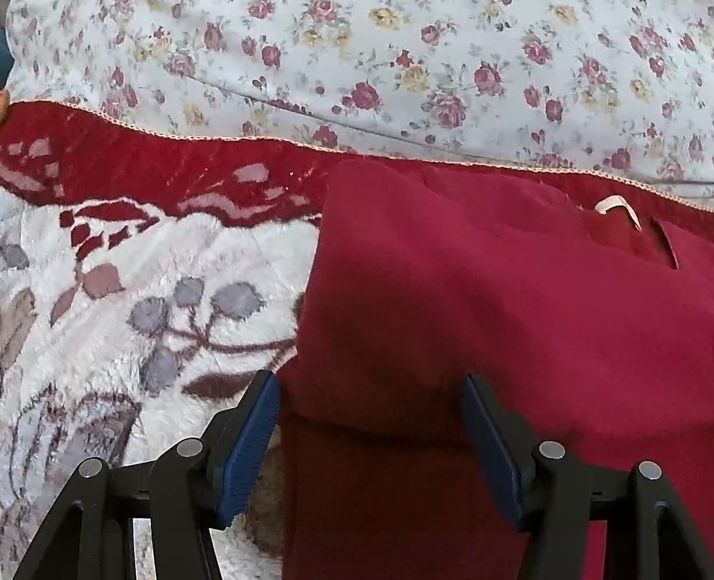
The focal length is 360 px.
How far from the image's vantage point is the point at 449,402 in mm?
120

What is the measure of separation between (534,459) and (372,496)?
0.061 meters

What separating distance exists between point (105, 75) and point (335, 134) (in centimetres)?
29.0

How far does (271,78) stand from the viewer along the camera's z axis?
0.279 metres

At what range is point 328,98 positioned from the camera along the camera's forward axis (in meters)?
0.285

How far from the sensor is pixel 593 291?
6.50 inches

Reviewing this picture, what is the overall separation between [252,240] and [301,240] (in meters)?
0.030

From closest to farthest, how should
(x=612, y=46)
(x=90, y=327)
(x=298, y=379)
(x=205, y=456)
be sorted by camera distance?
(x=205, y=456)
(x=298, y=379)
(x=90, y=327)
(x=612, y=46)

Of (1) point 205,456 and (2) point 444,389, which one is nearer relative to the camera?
(1) point 205,456

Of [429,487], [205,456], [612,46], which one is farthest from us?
[612,46]

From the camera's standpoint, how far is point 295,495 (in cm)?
10.8

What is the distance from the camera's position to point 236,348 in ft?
0.510

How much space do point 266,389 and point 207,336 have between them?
7.1 centimetres

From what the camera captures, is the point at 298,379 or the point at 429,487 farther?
the point at 298,379

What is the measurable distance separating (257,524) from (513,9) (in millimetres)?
395

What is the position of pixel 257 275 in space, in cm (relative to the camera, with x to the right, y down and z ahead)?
(-5.3, -0.8, 18.6)

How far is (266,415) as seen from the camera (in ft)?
0.332

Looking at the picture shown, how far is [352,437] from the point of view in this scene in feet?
0.397

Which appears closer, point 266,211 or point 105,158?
point 266,211

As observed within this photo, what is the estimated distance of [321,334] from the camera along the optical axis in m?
0.137

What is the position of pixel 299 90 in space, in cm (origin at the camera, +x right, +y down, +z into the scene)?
(-5.2, -17.8, 28.3)

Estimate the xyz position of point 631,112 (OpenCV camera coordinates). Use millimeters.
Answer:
(264, -174, 241)

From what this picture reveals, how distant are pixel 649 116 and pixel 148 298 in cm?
44.3
